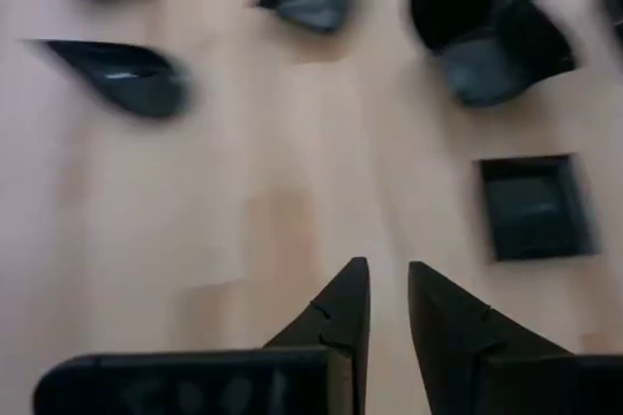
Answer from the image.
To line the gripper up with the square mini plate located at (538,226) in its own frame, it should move 94 millimeters to the right and 27 millimeters down.
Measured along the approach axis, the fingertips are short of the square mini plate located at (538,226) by 104 millimeters.
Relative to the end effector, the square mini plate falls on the right.
